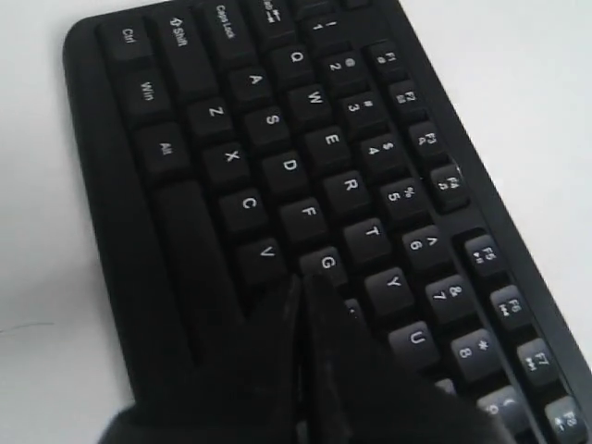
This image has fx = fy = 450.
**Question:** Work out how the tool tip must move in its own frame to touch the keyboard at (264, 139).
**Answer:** Left by 1.2 centimeters, then up by 3.7 centimeters, then forward by 6.6 centimeters.

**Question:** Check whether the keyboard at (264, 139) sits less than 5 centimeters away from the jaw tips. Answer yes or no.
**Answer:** No.

